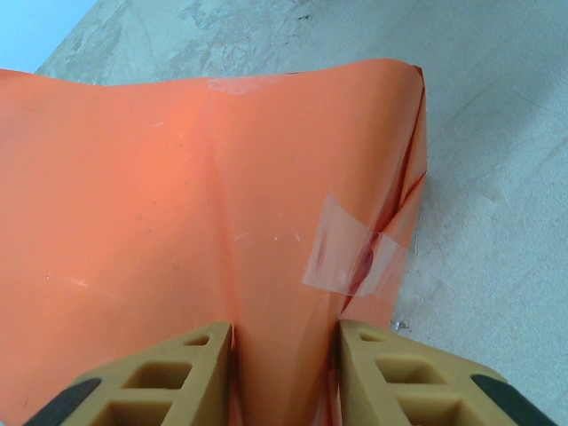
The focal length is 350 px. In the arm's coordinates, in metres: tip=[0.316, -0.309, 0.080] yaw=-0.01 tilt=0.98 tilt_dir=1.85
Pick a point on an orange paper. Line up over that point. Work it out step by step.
Orange paper: pixel (162, 212)
Going straight down, the gripper lands at: (283, 337)
Gap right in the picture: about -0.043 m
Gap up in the picture: about 0.043 m
Picture right, in the arm's axes = (cos(yaw), sin(yaw)) = (cos(-0.01), sin(-0.01)) = (1.000, -0.010)
Picture up, in the arm's axes = (-sin(yaw), cos(yaw)) = (0.010, 1.000)
Move = gap right * picture right + gap up * picture up = -0.043 * (1.000, -0.010) + 0.043 * (0.010, 1.000) = (-0.043, 0.043) m
New position = tip + move = (0.316, -0.309) + (-0.043, 0.043) = (0.273, -0.266) m
Length of the move = sqrt((-0.043)^2 + 0.043^2) = 0.061 m
Lined up already (within 0.02 m)? 0.061 >= 0.02, so no
